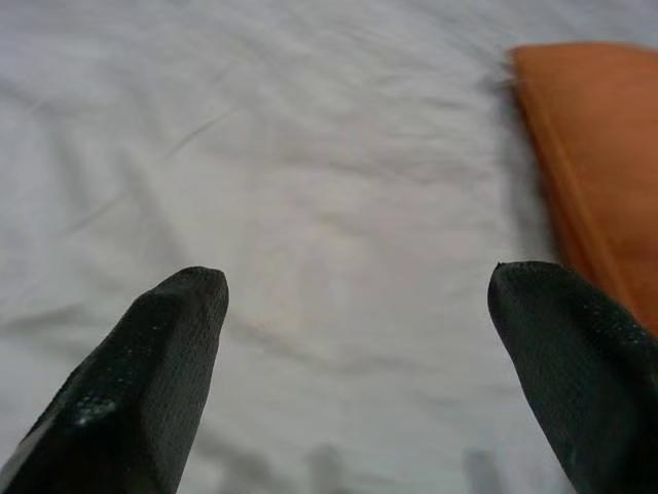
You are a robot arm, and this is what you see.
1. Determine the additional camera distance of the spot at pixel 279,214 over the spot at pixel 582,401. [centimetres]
23.7 centimetres
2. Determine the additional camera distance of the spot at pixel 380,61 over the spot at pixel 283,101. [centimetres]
7.2 centimetres
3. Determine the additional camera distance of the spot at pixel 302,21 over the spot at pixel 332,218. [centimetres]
14.3 centimetres
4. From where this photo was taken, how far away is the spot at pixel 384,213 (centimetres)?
33.1 centimetres
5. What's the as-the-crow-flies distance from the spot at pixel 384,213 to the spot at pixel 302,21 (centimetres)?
26.8 centimetres
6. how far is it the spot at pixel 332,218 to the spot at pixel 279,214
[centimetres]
4.0 centimetres
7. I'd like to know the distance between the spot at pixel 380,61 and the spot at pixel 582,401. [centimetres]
44.6 centimetres
